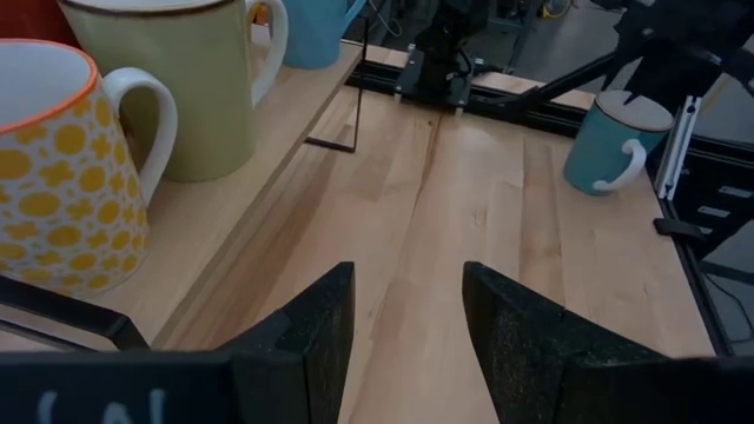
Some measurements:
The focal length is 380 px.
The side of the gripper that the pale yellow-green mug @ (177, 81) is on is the left.
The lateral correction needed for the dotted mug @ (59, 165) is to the left.
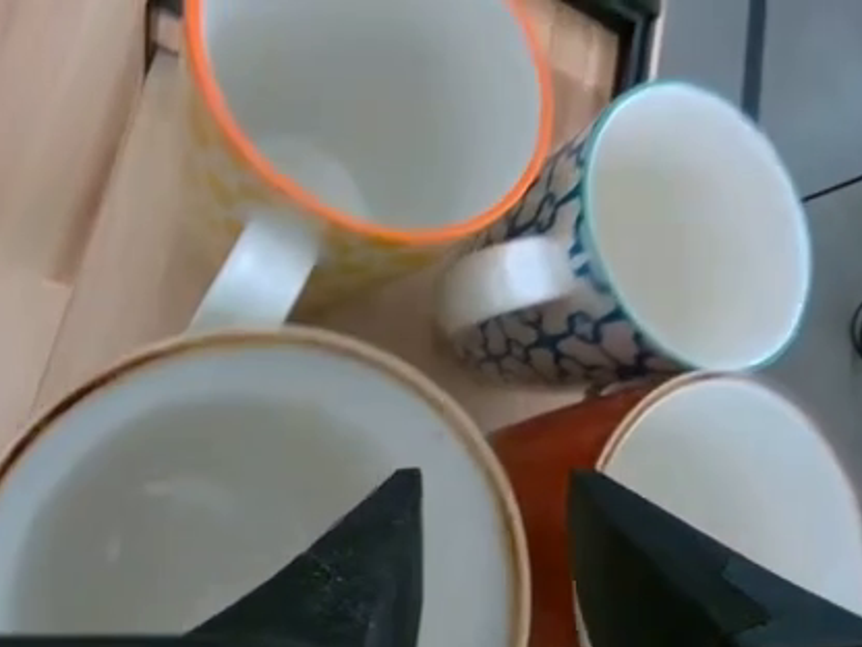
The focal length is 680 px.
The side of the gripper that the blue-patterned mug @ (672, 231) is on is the right.
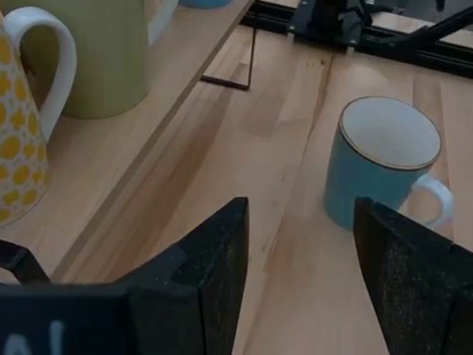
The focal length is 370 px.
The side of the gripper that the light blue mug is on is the right.
